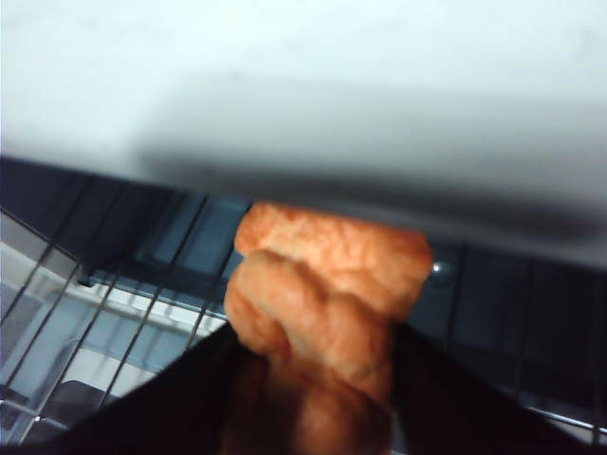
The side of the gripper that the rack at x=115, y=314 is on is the left.
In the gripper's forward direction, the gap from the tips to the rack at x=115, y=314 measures nine centimetres.
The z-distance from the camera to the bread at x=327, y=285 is ten centimetres.
